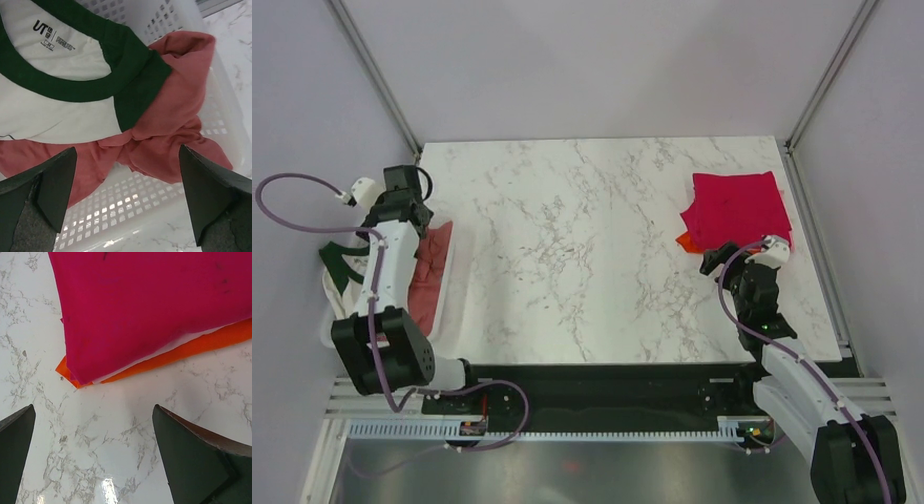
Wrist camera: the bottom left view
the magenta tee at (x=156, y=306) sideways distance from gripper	Right by 54 mm
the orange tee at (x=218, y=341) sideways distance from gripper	Right by 124 mm
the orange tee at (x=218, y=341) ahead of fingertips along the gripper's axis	84 mm
